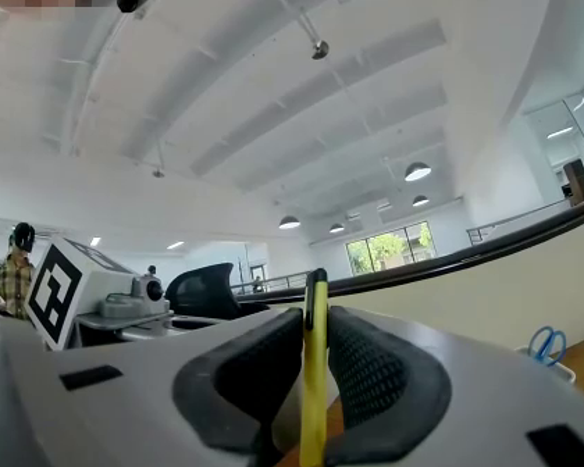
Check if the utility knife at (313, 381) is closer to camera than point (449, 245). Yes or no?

Yes.

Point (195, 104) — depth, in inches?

106 in.

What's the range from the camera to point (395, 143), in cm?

408 cm.

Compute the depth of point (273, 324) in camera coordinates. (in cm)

9 cm.

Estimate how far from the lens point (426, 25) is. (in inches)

66 in.

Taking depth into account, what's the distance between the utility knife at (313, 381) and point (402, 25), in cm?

352 cm.

